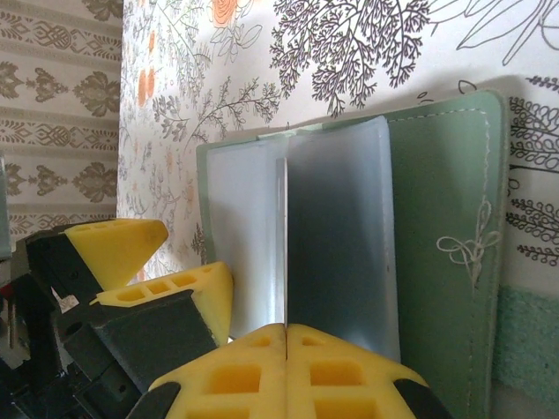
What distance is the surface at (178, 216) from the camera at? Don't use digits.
Eleven inches.
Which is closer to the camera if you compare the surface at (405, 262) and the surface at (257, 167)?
The surface at (405, 262).
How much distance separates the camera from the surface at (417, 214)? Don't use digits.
Four inches.
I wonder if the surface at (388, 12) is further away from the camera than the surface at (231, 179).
Nope.
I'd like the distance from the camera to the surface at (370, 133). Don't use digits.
Three inches.
